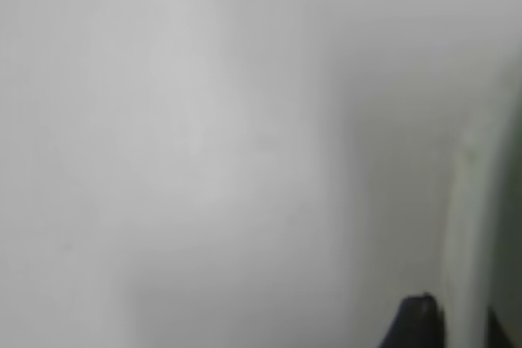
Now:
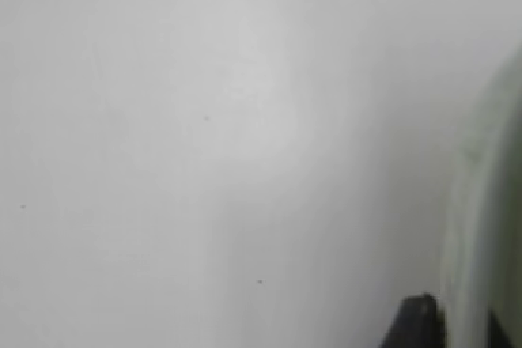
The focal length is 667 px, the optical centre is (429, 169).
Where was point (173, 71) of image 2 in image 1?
[45, 178]
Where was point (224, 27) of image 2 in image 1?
[115, 110]
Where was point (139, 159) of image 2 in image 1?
[9, 306]
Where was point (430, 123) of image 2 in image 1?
[419, 214]
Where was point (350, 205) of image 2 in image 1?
[316, 337]
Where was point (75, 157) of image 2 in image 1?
out of view
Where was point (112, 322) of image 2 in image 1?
out of view
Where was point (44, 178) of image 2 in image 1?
out of view
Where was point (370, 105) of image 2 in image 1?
[334, 198]
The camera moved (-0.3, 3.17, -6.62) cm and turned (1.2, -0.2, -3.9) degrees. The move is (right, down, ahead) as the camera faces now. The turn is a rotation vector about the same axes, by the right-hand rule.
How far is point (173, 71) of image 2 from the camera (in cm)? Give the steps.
Match in image 1: (45, 178)
Lens distortion: small
Corrected for the turn = (45, 178) rotated by (-1.2, 0.2, 3.9) degrees = (48, 166)
Disparity in x = 48 - 173 = -125 px
Pixels from centre = 48 - 429 = -381 px
Depth = (focal length · move right - pixels from centre · move ahead) / disparity = (667 · (-0.3) - (-381) · (-6.62)) / (-125) = (-200.1 - 2522.22) / (-125) = -2722.32 / (-125) = 21.8 cm
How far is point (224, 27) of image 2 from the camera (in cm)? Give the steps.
Match in image 1: (115, 110)
Lens distortion: small
Corrected for the turn = (115, 110) rotated by (-1.2, 0.2, 3.9) degrees = (123, 103)
Disparity in x = 123 - 224 = -101 px
Pixels from centre = 123 - 429 = -306 px
Depth = (focal length · move right - pixels from centre · move ahead) / disparity = (667 · (-0.3) - (-306) · (-6.62)) / (-101) = (-200.1 - 2025.72) / (-101) = -2225.82 / (-101) = 22.0 cm
